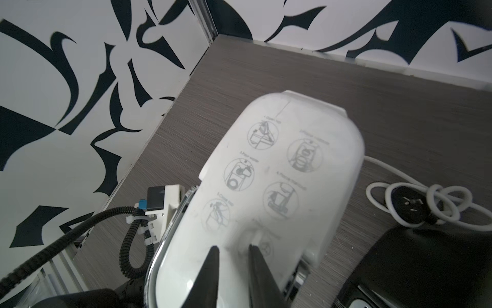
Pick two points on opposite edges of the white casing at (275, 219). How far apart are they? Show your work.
Physical size: about 9.0 cm
Edges: (200, 183), (328, 245)
Apparent size = sqrt((328 - 200)^2 + (245 - 183)^2) = 142 px
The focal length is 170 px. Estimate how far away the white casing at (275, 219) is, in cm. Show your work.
Depth = focal length * physical size / apparent size = 170 * 9.0 / 142 = 10.8 cm
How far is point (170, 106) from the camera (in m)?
0.566
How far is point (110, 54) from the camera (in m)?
0.397
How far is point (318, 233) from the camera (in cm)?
10.0
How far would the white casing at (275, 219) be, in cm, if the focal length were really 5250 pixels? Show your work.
Depth = focal length * physical size / apparent size = 5250 * 9.0 / 142 = 332.7 cm
